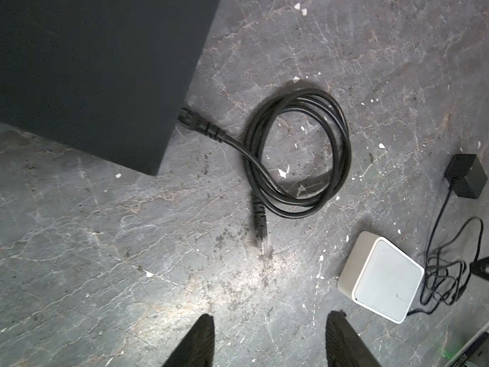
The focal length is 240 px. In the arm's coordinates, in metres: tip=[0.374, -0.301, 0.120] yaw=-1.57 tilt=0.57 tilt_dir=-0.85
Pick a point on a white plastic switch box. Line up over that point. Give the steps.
White plastic switch box: at (380, 278)
Where the gripper would land: (210, 249)
Error right in the picture ≈ 0.174 m
Error up in the picture ≈ -0.050 m
Picture right, in the arm's axes = (cos(yaw), sin(yaw)) = (cos(-1.57), sin(-1.57)) = (0.001, -1.000)
Picture up, in the arm's axes = (-sin(yaw), cos(yaw)) = (1.000, 0.001)
Move = error right × picture right + error up × picture up = 0.174 × (0.001, -1.000) + (-0.050) × (1.000, 0.001) = (-0.050, -0.174) m
Goal = tip + move = (0.374, -0.301) + (-0.050, -0.174) = (0.324, -0.475) m
Distance to move = √((-0.050)² + (-0.174)²) = 0.181 m
Lined up to begin with (within 0.02 m)? 0.181 ≥ 0.02, so no
